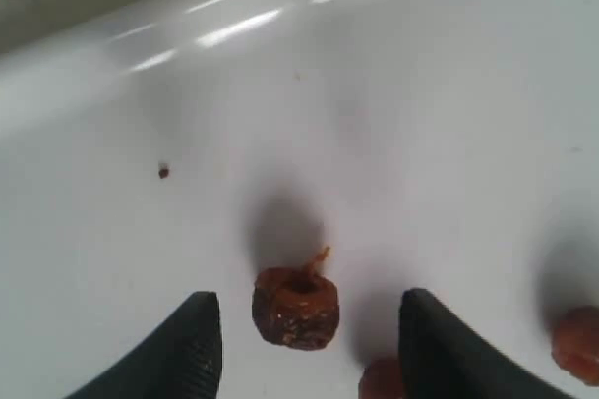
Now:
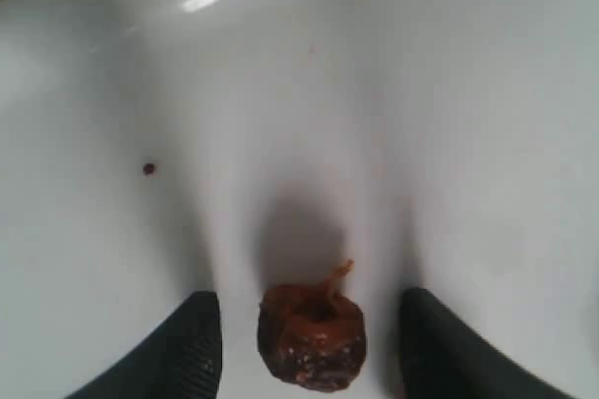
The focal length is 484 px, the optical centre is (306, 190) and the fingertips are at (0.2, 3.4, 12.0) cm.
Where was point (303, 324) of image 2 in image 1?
[289, 294]
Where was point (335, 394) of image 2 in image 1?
[315, 352]
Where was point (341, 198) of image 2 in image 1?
[321, 195]
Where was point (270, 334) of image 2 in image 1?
[263, 304]
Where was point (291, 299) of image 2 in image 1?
[280, 277]
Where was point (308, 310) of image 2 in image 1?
[293, 284]
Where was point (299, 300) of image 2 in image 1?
[286, 278]
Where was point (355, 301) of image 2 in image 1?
[331, 279]
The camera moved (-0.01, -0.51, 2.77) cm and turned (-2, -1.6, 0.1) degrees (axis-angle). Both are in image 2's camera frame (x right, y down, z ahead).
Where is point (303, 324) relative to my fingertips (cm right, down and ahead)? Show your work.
Match in image 1: (289, 294)
Lens distortion: small
Corrected for the turn = (289, 294) rotated by (2, 1.6, -0.1) degrees = (303, 276)
Shift in y = 276 - 324 = -48 px
Pixels from centre = 276 - 190 = 86 px
Depth = (focal length · move down - pixels from centre · move ahead) / shift = (484 · (-0.51) - 86 · 2.77) / (-48) = (-246.84 - 238.22) / (-48) = -485.06 / (-48) = 10.1 cm
Right of the camera = (x - centre x) · depth / focal length = (303 - 306) · 10.1 / 484 = -0.1 cm
Down from the camera = (y - centre y) · depth / focal length = (324 - 190) · 10.1 / 484 = 2.8 cm
Offset = (right, down, depth) - fingertips = (-0.1, 2.8, 10.1) - (0.2, 3.4, 12.0) = (-0.3, -0.6, -1.9) cm
Is that point where the fingertips would close? maybe
